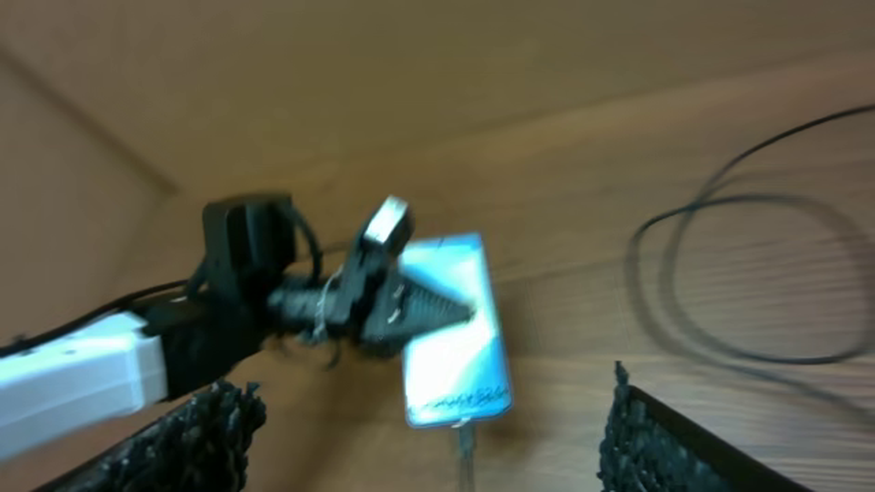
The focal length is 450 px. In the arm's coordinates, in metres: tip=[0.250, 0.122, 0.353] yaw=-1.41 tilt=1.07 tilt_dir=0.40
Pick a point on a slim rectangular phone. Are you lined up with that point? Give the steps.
Slim rectangular phone: at (457, 380)
Where the gripper would land if lowered straight down: below the image
Error right in the image ≈ -0.079 m
Error up in the image ≈ 0.079 m
Image right, in the arm's axes = (cos(yaw), sin(yaw)) = (cos(-1.41), sin(-1.41)) = (0.160, -0.987)
Image up, in the arm's axes = (-sin(yaw), cos(yaw)) = (0.987, 0.160)
Move = error right * image right + error up * image up = -0.079 * (0.160, -0.987) + 0.079 * (0.987, 0.160) = (0.065, 0.091) m
Goal = tip + move = (0.250, 0.122) + (0.065, 0.091) = (0.315, 0.213) m
Distance to move = sqrt(0.065^2 + 0.091^2) = 0.112 m
Lined up (within 0.02 m)? 0.112 >= 0.02, so no
